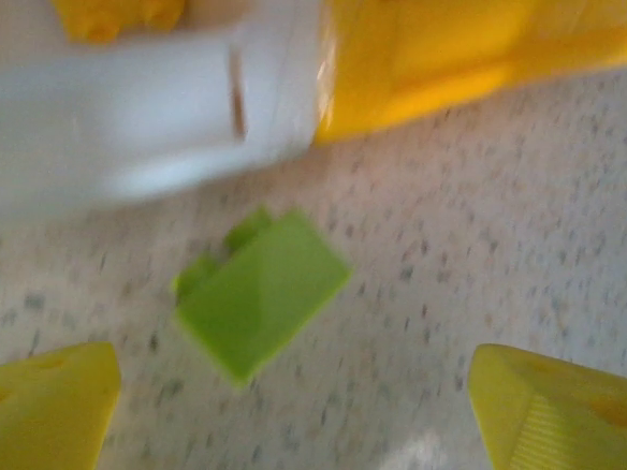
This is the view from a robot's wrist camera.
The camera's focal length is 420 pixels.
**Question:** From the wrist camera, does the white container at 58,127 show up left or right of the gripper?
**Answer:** Left

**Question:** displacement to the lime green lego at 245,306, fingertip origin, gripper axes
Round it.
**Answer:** Left 1 cm, up 2 cm, back 1 cm

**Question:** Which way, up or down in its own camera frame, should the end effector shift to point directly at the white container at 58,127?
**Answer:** Up

